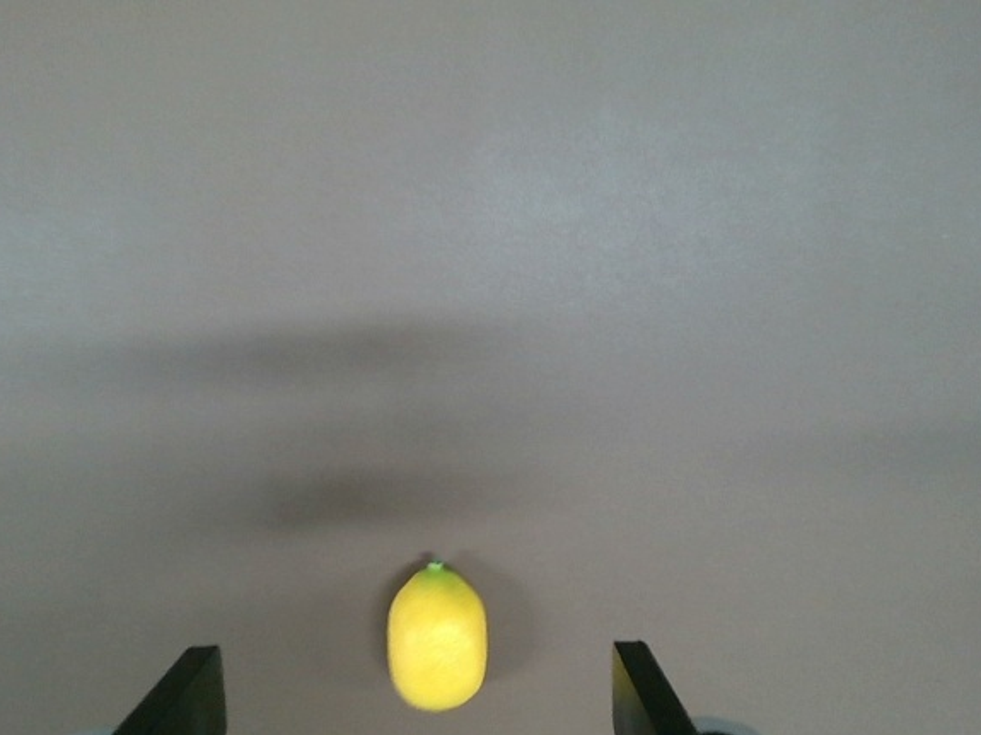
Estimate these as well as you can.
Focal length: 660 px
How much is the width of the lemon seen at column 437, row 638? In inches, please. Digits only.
2.3
